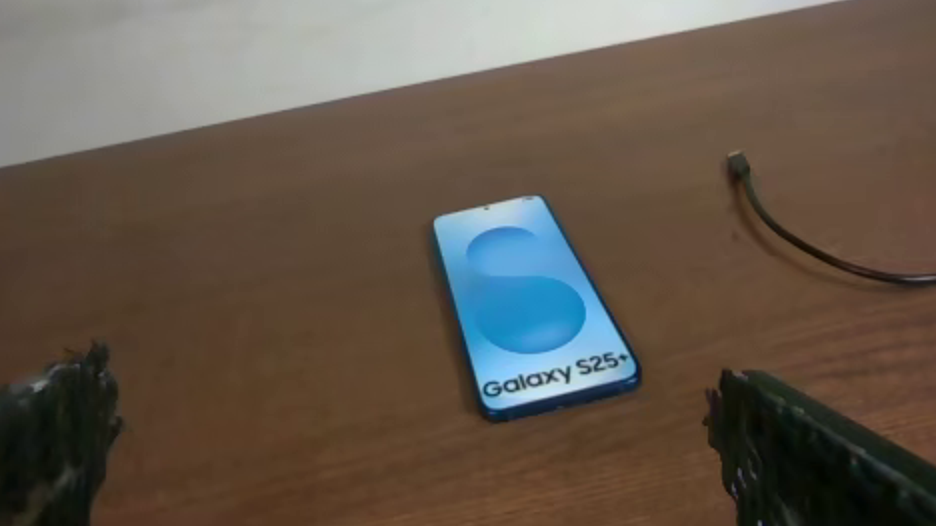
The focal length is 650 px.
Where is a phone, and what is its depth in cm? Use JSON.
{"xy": [549, 349], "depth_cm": 31.5}
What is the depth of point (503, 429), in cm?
28.7
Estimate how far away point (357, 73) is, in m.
0.623
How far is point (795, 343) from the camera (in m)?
0.302
